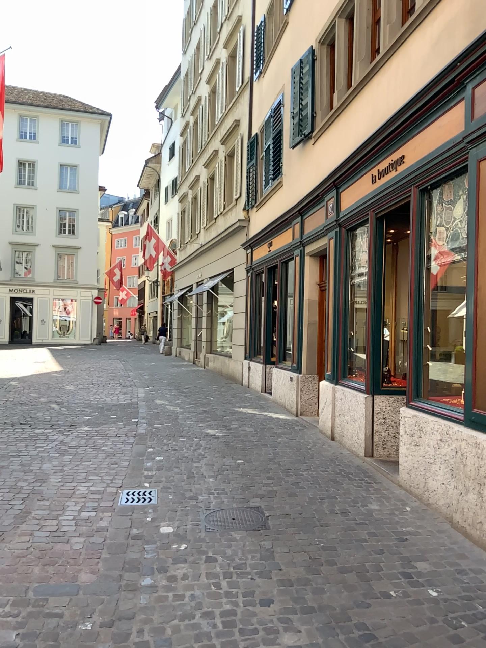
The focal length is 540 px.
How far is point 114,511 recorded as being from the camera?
4293 millimetres

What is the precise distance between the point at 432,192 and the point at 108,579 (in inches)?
158

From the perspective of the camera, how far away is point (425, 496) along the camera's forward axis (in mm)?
4562

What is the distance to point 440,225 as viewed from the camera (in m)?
4.78

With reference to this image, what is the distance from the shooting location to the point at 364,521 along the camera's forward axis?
4.16 metres

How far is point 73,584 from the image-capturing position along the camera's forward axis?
3.11 m

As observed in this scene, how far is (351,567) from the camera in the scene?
3398mm

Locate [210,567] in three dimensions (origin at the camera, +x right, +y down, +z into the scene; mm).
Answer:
(-212, 1532, 3371)

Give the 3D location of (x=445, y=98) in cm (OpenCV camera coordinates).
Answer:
(166, -184, 443)

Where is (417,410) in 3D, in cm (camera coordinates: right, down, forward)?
(152, 77, 473)

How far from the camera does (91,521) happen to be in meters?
4.05

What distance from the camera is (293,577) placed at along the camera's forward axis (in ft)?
10.7

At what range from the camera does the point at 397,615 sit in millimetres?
2861

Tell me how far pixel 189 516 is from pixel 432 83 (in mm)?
4048
